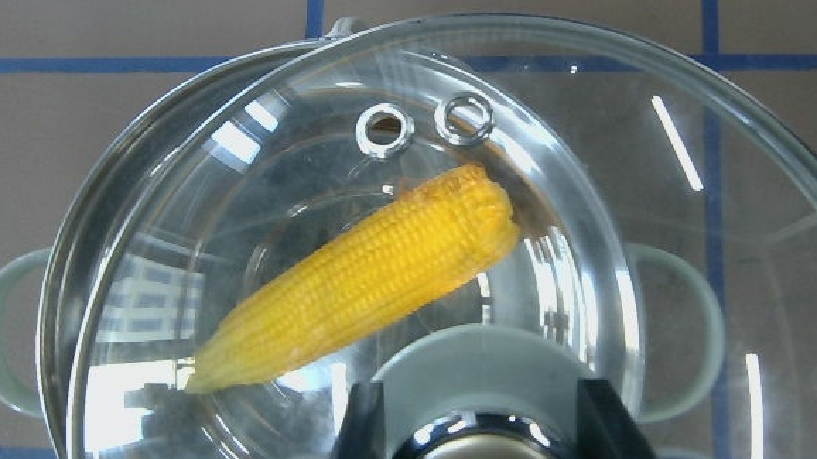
Input: With the origin at the corn and x increasing to the left in the image, is the pot side handle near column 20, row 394's x coordinate positive or negative?
Options: positive | negative
Output: positive
Input: If this shot were printed on clear film and looked at from the front, would the lid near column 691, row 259 appear on the left or right of the corn?
Options: left | right
Output: right
Input: Which border of the frame, left or right, lies furthest from the pot side handle?
Options: left | right
Output: right
Input: To move the lid farther from the middle of the picture, which way would it have to go, left or right?
Options: right | left
Output: right
